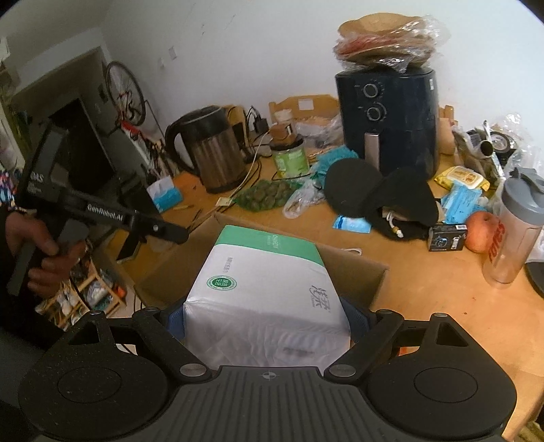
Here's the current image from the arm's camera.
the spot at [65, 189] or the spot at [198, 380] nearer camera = the spot at [198, 380]
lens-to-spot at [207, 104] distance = 1.384 m
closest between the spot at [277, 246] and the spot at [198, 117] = the spot at [277, 246]
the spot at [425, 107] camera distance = 0.415 m
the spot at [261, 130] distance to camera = 0.983 m
